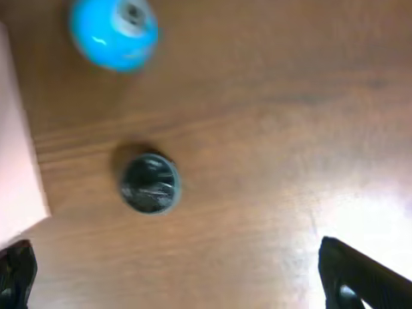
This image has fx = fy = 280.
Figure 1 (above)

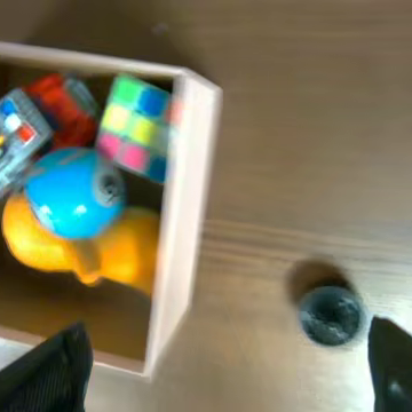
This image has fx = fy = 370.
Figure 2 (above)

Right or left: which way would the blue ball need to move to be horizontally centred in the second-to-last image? Right
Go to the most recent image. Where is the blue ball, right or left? Left
